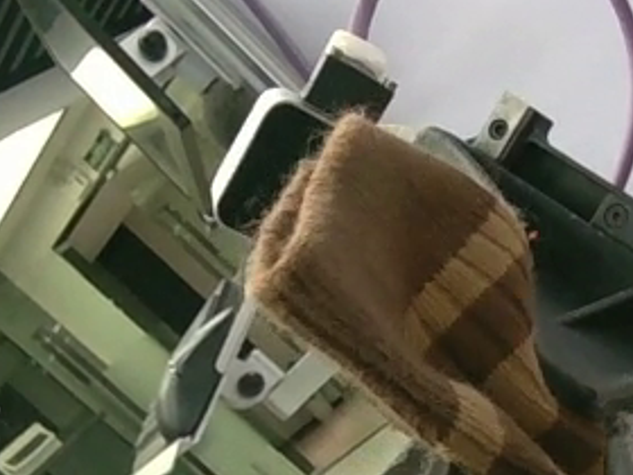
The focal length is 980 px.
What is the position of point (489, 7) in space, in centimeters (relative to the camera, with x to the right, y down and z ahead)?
(12.6, -16.7, 71.5)

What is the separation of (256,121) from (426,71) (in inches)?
19.53

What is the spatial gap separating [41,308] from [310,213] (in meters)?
4.807

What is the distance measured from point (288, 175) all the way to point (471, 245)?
0.535ft

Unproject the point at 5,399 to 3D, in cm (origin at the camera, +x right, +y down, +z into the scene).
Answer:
(-132.8, 72.5, 466.6)

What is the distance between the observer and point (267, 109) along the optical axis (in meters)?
0.294

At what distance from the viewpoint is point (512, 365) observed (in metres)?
0.139

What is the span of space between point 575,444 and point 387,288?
0.038 m

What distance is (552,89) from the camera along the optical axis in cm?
71.8

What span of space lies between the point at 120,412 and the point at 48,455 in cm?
34.6

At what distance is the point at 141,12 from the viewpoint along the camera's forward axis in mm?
895

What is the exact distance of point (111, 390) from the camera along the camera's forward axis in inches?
185.77

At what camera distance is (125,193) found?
4890 millimetres

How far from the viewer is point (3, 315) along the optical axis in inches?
186.82

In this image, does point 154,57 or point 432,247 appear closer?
point 432,247

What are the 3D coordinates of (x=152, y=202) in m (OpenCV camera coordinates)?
(-0.731, -0.153, 4.897)

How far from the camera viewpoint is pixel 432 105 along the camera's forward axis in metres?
0.782

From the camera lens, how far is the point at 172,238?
4883 millimetres

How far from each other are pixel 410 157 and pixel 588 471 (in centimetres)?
5.3
